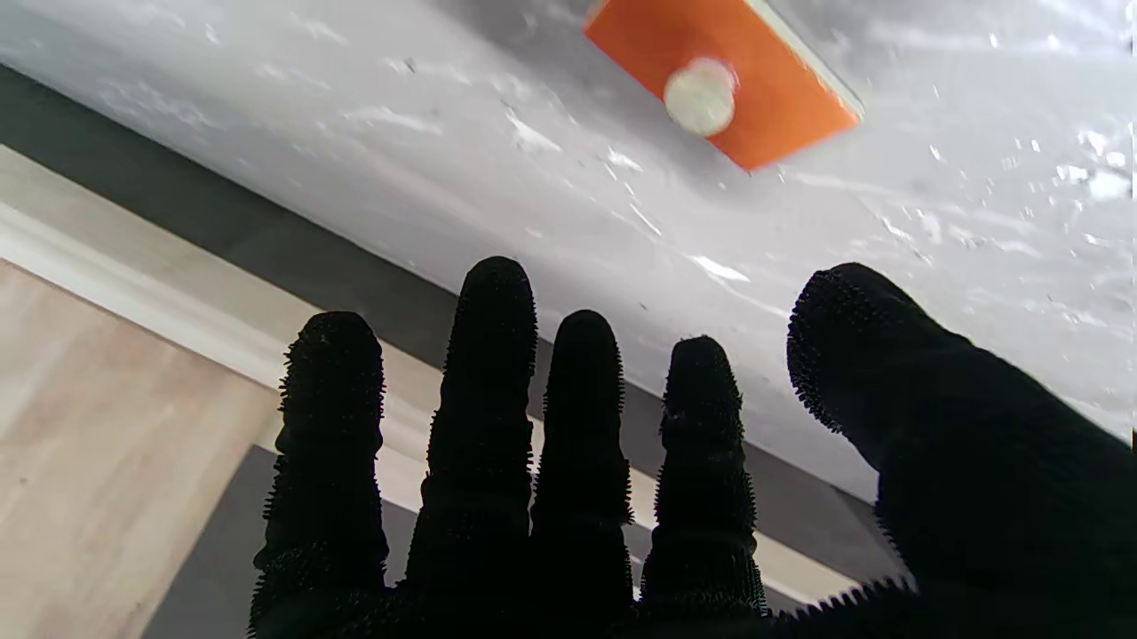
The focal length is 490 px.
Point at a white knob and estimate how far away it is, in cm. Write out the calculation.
Pixel: (700, 85)
Edges: (664, 95), (734, 99)
Size in pixels = √((734 − 664)² + (99 − 95)²) = 70 px
Real size ≈ 1.4 cm
Depth = focal length × real size / size in pixels = 490 × 1.4 / 70 = 9.8 cm
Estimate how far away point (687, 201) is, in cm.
15.0
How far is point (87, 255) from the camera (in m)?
0.31
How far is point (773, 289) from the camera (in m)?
0.18
